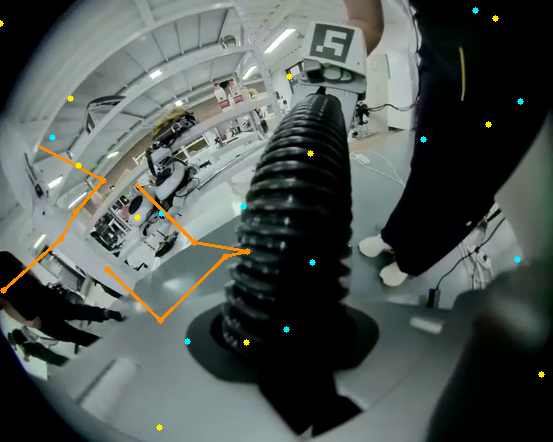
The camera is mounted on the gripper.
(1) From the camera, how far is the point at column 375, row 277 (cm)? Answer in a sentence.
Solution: The point at column 375, row 277 is at a depth of 49.5cm.
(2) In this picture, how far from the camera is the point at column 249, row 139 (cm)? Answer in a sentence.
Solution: Along the camera's viewing axis, the point at column 249, row 139 is 136.0cm out.
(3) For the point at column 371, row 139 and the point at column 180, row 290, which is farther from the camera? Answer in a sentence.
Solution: Comparing the point at column 371, row 139 with the point at column 180, row 290, the object at greater depth is the point at column 371, row 139.
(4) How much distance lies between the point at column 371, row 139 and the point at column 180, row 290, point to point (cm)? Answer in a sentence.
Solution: A straight line from the point at column 371, row 139 to the point at column 180, row 290 would be 296.3cm long.
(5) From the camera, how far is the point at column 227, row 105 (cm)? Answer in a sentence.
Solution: Seen from the camera, the point at column 227, row 105 lies at a depth of 67.4cm.
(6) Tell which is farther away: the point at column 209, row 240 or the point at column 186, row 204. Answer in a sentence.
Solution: Between the point at column 209, row 240 and the point at column 186, row 204, the object deeper in the scene is the point at column 209, row 240.
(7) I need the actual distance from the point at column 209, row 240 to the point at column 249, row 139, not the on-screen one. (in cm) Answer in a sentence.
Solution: Taking depth into account, the point at column 209, row 240 and the point at column 249, row 139 are 119.7cm apart.
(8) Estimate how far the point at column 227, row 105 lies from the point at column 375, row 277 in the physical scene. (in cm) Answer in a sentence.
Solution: The straight-line distance between the point at column 375, row 277 and the point at column 227, row 105 is 133.3cm.
